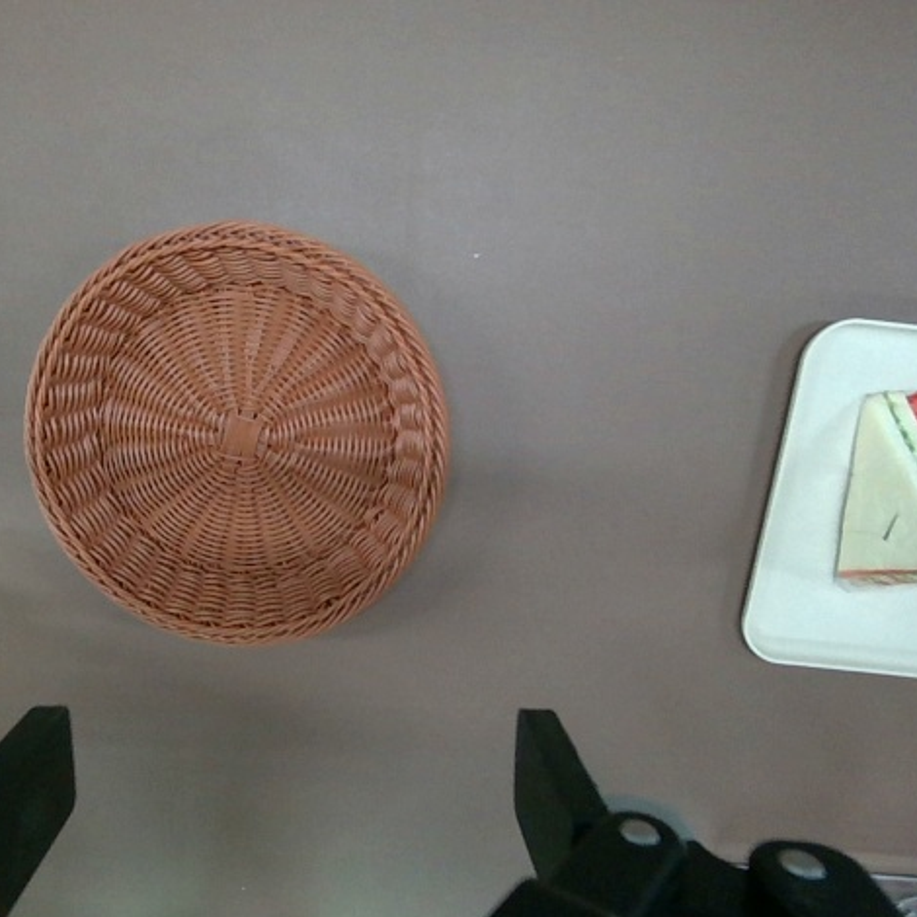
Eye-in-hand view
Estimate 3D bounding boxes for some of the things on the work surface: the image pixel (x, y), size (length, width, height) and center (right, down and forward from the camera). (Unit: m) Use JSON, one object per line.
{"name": "brown wicker basket", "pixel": [237, 432], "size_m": [0.283, 0.281, 0.057], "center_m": [-0.155, -0.014, 0.529]}

